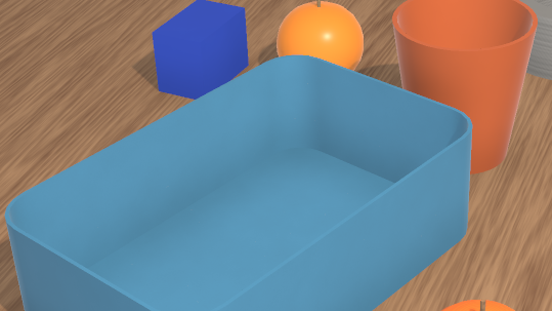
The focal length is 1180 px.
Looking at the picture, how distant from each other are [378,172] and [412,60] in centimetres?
7.9

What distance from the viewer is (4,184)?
77.3 cm

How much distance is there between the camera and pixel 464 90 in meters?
0.714

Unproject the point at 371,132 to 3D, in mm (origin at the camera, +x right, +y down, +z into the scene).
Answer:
(60, -14, 742)

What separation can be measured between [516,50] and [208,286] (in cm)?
23.2

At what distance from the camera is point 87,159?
0.658 m

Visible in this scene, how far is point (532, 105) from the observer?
0.829 meters

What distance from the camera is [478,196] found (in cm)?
73.5

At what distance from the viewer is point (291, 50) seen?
838mm

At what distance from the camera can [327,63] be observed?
743 millimetres

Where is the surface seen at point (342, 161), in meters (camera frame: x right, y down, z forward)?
(0.044, 0.004, 0.771)

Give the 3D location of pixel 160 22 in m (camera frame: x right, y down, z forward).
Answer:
(-0.095, -0.110, 0.974)

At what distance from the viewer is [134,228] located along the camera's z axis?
705 mm

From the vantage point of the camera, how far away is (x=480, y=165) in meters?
0.754
